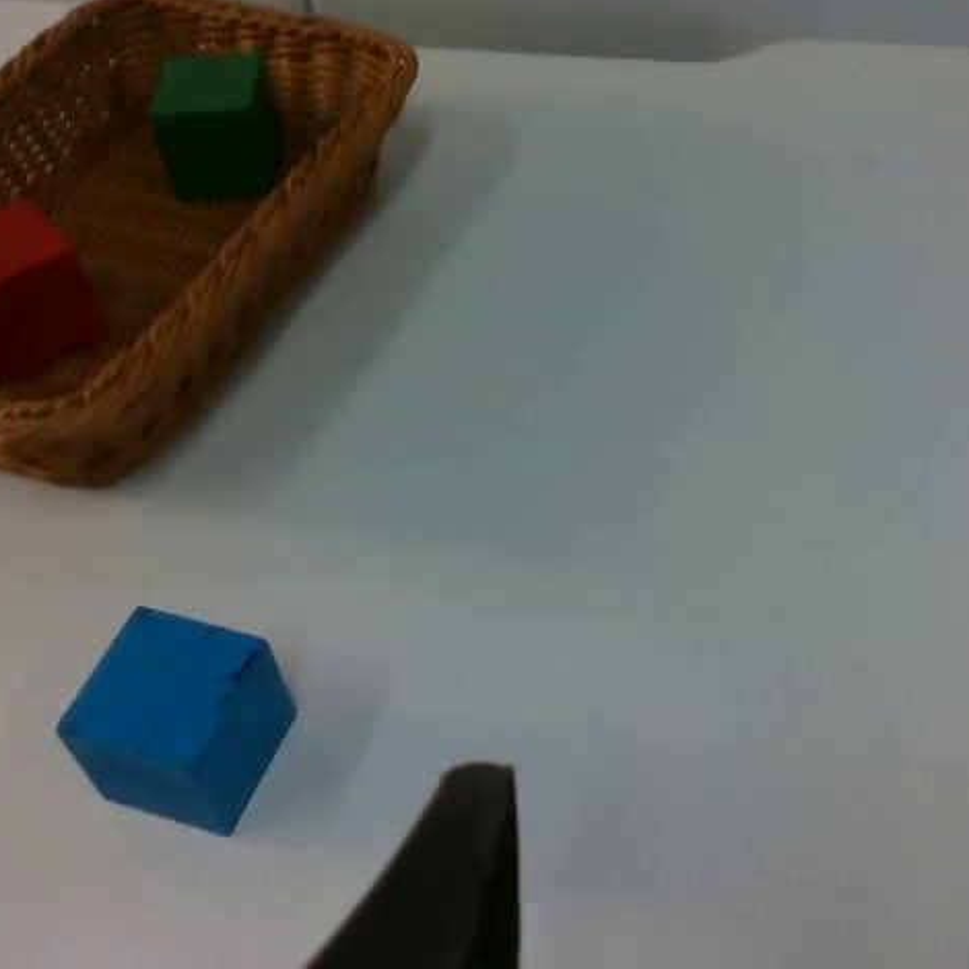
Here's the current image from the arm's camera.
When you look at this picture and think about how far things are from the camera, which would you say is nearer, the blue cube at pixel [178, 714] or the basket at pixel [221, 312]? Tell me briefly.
Going with the blue cube.

